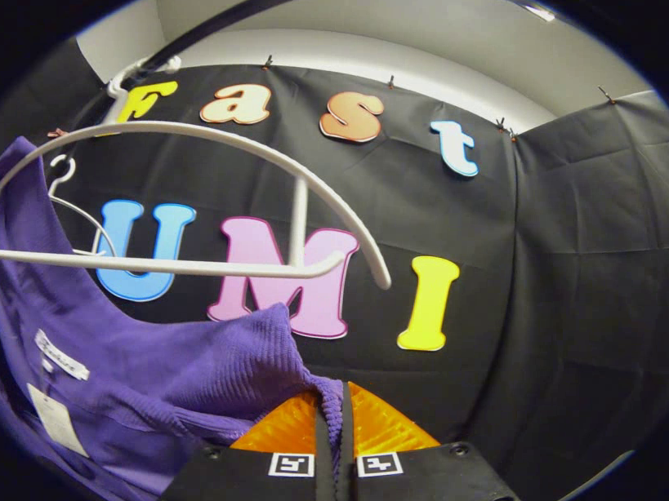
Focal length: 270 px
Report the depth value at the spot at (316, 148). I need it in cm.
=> 69.8
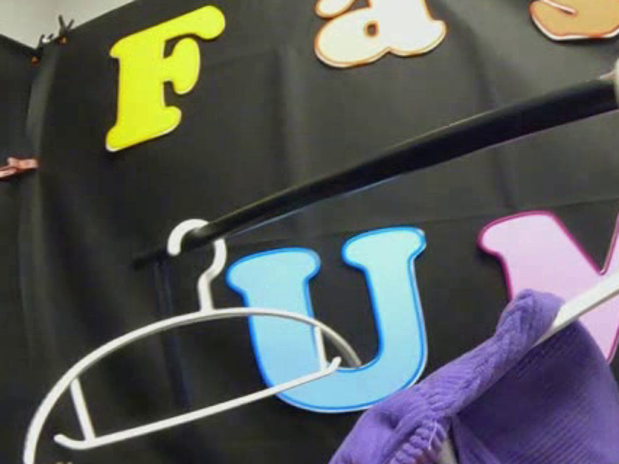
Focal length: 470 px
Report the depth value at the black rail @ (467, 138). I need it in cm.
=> 20.9
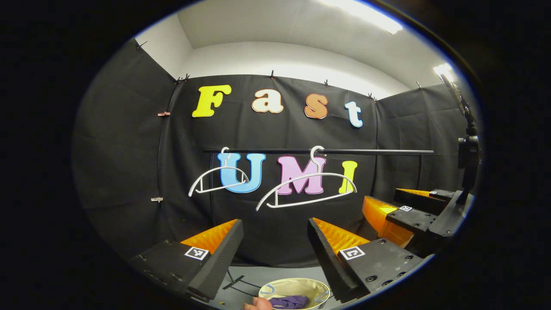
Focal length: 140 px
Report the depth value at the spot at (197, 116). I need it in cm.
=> 87.1
